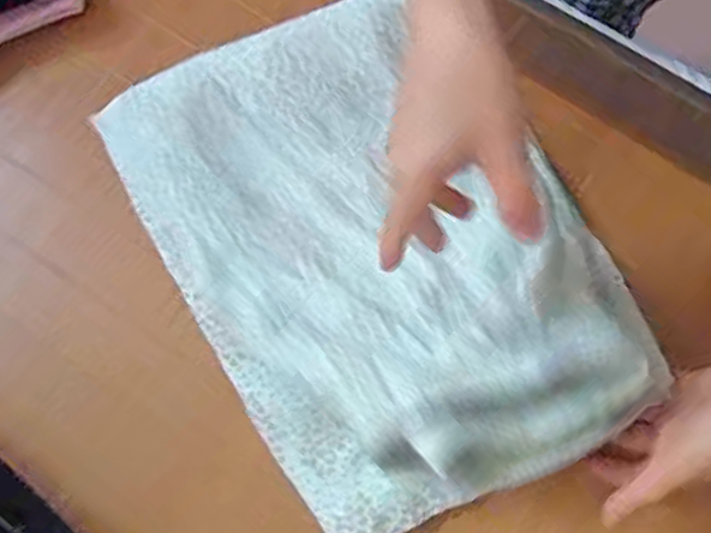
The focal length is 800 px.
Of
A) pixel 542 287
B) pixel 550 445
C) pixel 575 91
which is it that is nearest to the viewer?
pixel 550 445

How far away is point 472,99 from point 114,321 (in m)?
0.334

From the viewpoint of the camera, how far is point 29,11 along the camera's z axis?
23.02 inches

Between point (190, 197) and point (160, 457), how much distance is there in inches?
7.03

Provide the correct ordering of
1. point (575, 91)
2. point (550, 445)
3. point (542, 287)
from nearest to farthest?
point (550, 445)
point (542, 287)
point (575, 91)

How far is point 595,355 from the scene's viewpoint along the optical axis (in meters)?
0.467

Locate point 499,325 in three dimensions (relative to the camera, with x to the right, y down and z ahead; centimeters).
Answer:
(8.8, 3.7, 50.0)

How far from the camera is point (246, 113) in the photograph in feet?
1.803

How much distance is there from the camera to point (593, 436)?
1.553 feet

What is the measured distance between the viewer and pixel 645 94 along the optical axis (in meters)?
0.576

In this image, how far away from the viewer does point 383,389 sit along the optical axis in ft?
1.657

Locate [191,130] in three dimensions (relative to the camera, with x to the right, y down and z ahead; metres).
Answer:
(-0.112, -0.093, 0.545)

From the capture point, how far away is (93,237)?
22.45 inches

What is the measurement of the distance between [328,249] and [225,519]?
0.638 feet

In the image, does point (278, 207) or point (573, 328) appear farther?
point (278, 207)

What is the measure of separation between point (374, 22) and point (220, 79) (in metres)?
0.114

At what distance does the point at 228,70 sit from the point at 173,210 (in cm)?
10.6

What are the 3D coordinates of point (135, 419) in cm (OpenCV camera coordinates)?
(-15.2, 10.5, 55.4)

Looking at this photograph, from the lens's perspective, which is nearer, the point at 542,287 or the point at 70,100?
the point at 542,287

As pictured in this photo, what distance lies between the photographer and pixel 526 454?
0.464 meters

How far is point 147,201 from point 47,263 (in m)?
0.090

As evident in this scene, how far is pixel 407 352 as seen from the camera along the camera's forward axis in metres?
0.511

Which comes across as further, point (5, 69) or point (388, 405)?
point (5, 69)
